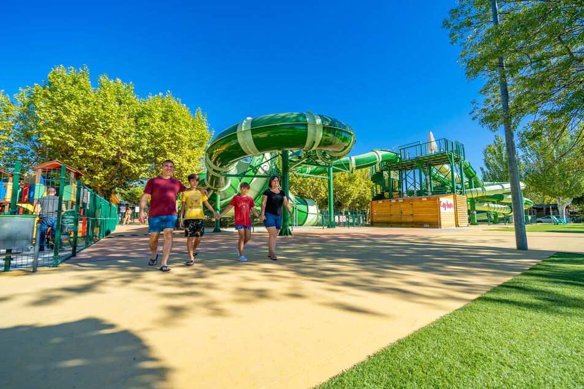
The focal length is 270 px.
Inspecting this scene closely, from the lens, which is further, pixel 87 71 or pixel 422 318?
pixel 87 71

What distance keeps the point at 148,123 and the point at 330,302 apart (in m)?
17.5

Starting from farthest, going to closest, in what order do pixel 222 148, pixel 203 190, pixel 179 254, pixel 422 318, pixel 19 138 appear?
pixel 19 138 → pixel 222 148 → pixel 179 254 → pixel 203 190 → pixel 422 318

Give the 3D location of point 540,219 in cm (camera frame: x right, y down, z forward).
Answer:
(3488, 351, 3801)

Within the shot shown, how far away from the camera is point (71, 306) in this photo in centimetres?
267

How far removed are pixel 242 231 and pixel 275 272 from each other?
1.50 metres

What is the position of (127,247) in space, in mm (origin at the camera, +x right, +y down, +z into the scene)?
(-4929, 1571, 7968)

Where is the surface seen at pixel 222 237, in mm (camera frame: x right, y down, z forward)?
(-2958, 1850, 11412)

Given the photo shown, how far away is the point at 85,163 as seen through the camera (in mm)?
15375

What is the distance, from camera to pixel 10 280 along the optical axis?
375 cm

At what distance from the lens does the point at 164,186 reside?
454 cm

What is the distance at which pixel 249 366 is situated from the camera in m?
1.62

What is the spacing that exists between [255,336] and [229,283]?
1.64m

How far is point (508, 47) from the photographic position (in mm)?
6020

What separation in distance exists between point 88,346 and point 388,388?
6.47 ft

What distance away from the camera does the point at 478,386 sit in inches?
53.2

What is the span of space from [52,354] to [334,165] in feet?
75.0

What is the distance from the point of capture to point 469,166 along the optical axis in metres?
27.5

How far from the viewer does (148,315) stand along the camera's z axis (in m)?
2.41

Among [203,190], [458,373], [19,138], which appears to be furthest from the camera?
[19,138]

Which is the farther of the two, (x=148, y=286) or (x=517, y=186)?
(x=517, y=186)

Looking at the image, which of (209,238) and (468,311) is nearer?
(468,311)

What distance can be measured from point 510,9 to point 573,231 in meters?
13.3
